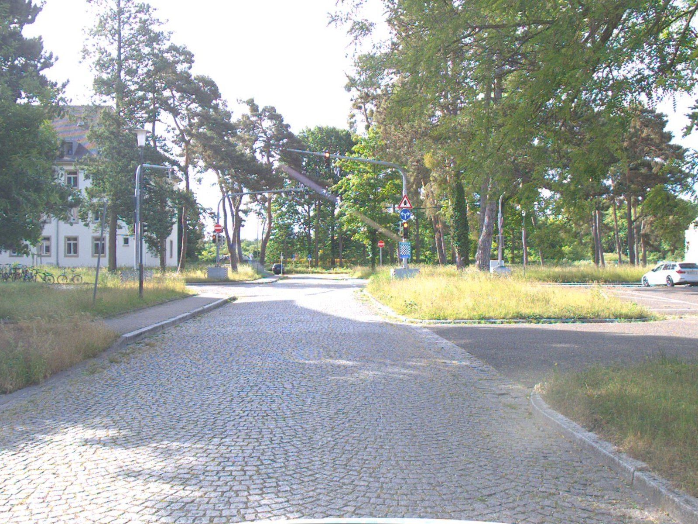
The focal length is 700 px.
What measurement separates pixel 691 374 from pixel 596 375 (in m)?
1.02

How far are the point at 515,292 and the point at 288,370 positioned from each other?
12386 millimetres

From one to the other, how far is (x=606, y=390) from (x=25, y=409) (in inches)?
249

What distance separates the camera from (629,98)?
8.85 metres

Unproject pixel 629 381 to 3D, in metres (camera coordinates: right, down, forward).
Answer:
(3.08, 1.25, 7.77)

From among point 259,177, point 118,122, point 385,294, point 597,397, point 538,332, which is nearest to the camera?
point 597,397

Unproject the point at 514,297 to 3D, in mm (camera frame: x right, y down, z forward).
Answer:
(4735, 952, 20224)

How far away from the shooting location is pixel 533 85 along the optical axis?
317 inches

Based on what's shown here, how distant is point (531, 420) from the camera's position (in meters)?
7.19

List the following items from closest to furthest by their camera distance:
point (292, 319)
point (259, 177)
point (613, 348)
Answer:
point (613, 348) → point (292, 319) → point (259, 177)

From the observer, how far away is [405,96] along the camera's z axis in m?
9.60

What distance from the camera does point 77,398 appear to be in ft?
27.2

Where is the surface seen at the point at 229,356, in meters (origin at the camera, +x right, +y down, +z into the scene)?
(-1.93, 1.45, 11.40)

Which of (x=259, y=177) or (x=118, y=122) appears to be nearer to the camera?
(x=118, y=122)

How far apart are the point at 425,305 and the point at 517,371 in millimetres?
10013

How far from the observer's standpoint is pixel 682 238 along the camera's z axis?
9.04m

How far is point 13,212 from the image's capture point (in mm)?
12723

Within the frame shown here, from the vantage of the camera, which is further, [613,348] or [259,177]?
[259,177]

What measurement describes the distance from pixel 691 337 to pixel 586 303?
6.27 metres

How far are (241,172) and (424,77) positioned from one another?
167 ft

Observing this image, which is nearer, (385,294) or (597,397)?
(597,397)

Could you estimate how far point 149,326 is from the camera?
52.6 ft

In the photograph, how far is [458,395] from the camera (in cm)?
822
